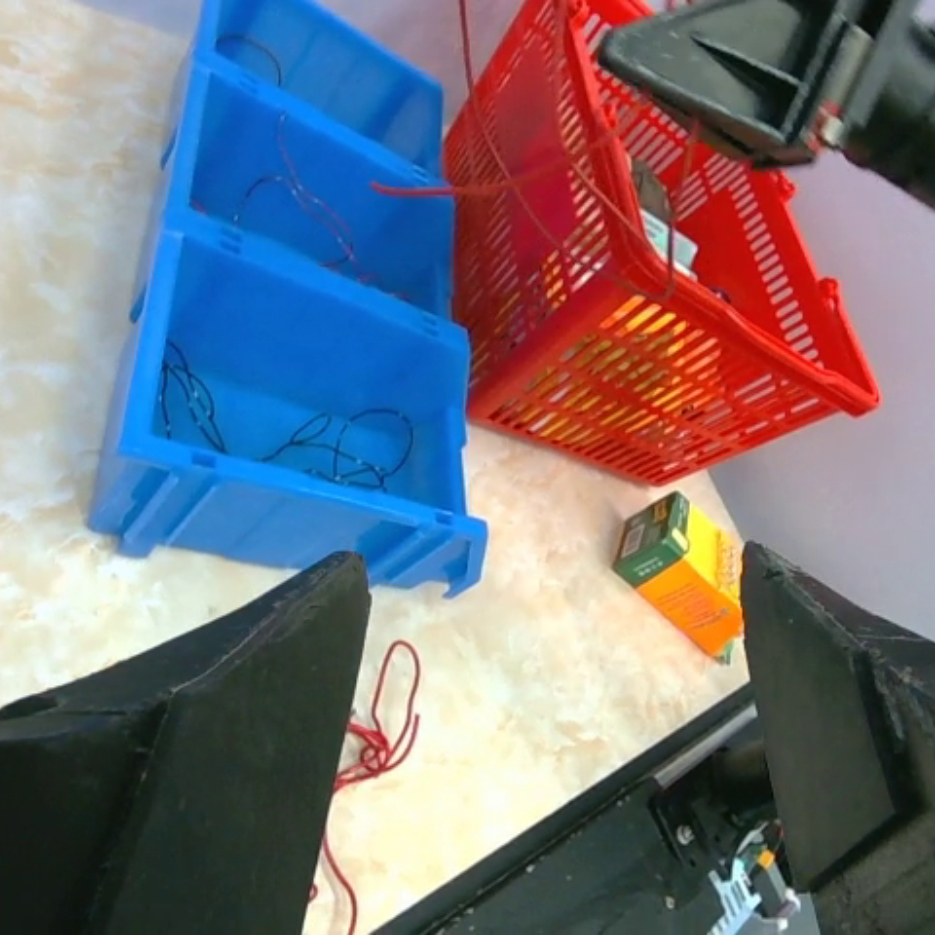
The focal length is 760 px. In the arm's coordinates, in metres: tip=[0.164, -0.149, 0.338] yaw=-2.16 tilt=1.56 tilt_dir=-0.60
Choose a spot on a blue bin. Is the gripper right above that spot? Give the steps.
Blue bin: at (287, 423)
Spot straight below the gripper: (95, 858)
Gap right in the image ≈ 0.023 m
Gap up in the image ≈ 0.279 m
Image right, in the arm's axes = (cos(yaw), sin(yaw)) = (cos(-2.16), sin(-2.16)) = (-0.556, -0.831)
Image up, in the arm's axes = (-sin(yaw), cos(yaw)) = (0.831, -0.556)
Move = gap right × image right + gap up × image up = 0.023 × (-0.556, -0.831) + 0.279 × (0.831, -0.556) = (0.219, -0.174) m
Target = tip + move = (0.164, -0.149) + (0.219, -0.174) = (0.383, -0.323) m
Length of the move = √(0.219² + (-0.174)²) = 0.280 m
Lined up (within 0.02 m)? 0.280 ≥ 0.02, so no
